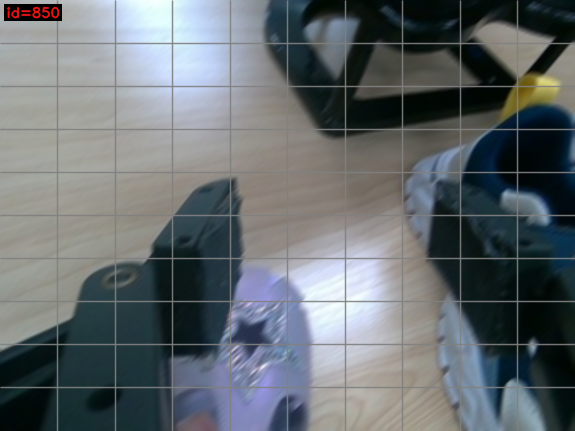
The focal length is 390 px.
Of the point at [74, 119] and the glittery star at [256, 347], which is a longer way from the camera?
point at [74, 119]

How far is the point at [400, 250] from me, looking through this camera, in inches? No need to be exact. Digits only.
11

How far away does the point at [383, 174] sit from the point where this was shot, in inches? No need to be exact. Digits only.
12

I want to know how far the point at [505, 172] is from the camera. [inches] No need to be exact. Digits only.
9

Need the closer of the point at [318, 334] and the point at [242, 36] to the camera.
point at [318, 334]

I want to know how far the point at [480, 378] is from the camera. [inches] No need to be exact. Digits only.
8

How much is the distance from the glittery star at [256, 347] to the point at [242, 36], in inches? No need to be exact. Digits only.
12

